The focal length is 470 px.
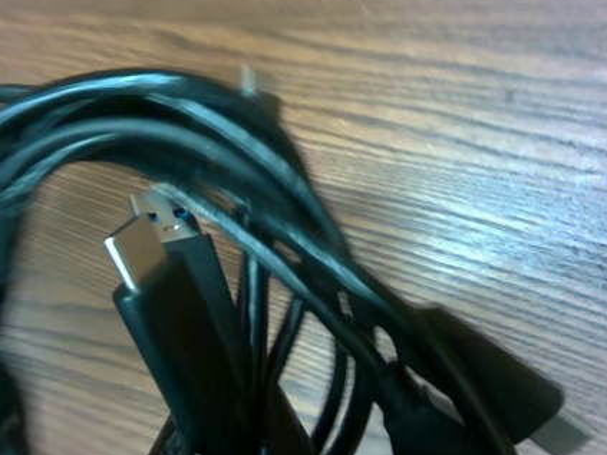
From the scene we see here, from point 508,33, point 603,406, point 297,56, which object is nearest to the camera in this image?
point 603,406

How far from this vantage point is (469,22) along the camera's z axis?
0.210m

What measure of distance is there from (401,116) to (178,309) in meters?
0.166

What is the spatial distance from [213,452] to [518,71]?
195mm

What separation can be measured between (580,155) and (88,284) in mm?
246

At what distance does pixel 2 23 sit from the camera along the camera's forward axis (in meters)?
0.316

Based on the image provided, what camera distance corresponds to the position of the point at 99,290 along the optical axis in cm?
25.4

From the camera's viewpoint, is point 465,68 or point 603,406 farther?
point 465,68

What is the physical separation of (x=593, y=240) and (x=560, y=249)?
1.1cm

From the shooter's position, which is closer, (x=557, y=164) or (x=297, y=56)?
(x=557, y=164)

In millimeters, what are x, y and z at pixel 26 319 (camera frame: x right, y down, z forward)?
(-171, 57, 269)

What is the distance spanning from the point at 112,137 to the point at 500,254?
0.155m

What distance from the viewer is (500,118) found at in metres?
0.201

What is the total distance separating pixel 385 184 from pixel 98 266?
165 millimetres

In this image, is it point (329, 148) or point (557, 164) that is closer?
point (557, 164)

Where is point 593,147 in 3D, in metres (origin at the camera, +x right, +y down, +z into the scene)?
(0.108, -0.030, 0.189)

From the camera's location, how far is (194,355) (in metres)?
0.073

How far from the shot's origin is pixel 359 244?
211mm

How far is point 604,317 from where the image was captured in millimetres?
180

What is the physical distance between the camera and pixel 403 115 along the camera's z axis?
21.3 cm

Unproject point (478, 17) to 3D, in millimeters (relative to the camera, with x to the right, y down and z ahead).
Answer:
(74, -90, 209)

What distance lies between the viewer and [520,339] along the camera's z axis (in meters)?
0.187

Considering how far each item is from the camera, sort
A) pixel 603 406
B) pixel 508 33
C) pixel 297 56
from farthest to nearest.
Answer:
pixel 297 56, pixel 508 33, pixel 603 406
